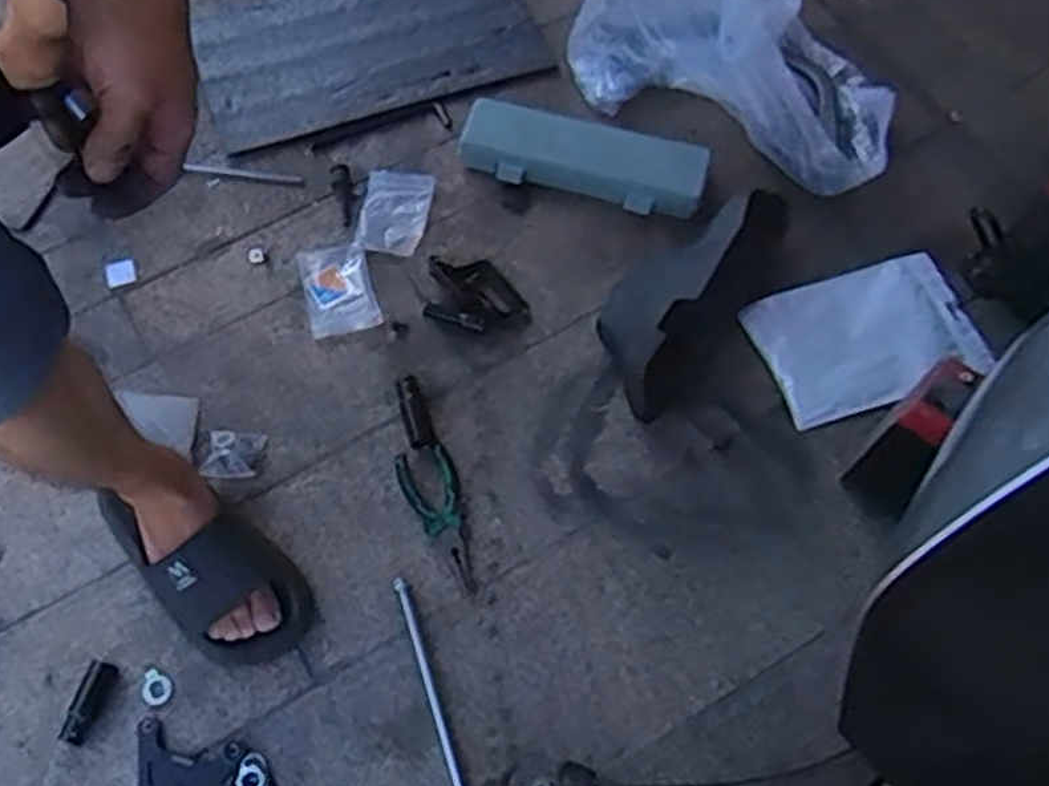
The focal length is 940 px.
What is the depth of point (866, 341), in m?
1.020
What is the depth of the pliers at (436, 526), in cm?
94.8
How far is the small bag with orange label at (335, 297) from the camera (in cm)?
107.3
